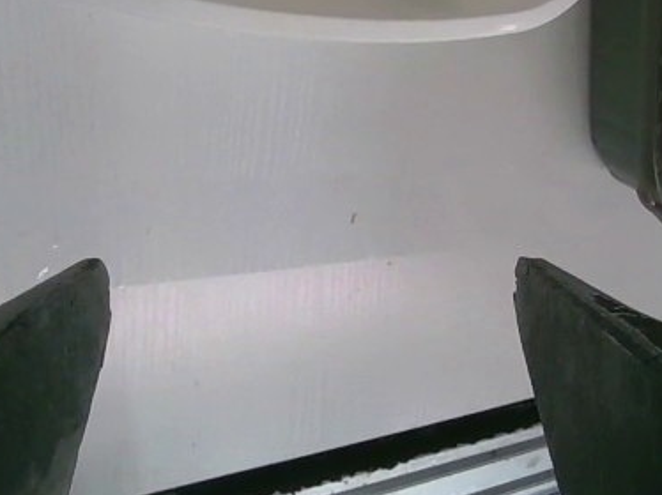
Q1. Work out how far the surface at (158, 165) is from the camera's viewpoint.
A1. 30.0 centimetres.

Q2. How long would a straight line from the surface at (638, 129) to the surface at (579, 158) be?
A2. 6.0 centimetres.

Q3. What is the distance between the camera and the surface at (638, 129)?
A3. 35.8 centimetres.

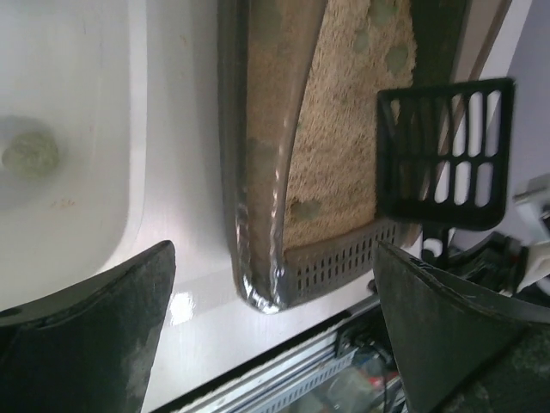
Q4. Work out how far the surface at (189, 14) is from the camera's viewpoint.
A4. 23.6 centimetres.

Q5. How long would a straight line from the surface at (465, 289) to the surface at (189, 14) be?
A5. 24.4 centimetres.

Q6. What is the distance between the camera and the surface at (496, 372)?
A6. 6.5 centimetres.

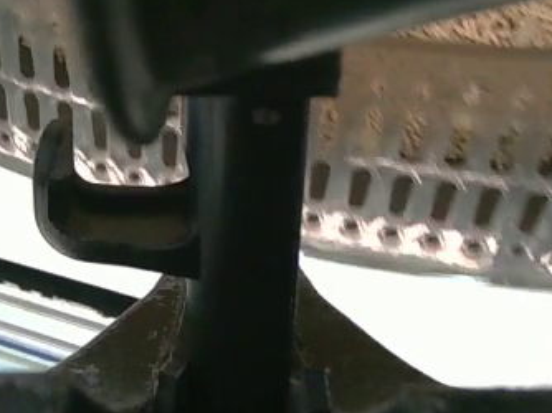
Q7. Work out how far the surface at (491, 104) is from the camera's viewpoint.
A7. 14.1 centimetres.

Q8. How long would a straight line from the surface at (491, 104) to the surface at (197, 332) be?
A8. 8.9 centimetres.

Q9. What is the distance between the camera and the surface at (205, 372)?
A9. 8.4 centimetres.

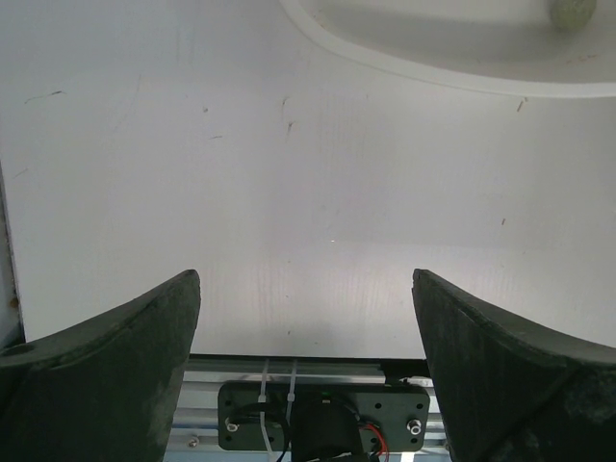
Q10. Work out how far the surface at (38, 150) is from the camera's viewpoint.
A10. 29.0 centimetres.

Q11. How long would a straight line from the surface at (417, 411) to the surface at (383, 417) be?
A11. 3.3 centimetres.

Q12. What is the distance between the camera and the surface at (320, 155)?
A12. 30.0 centimetres.

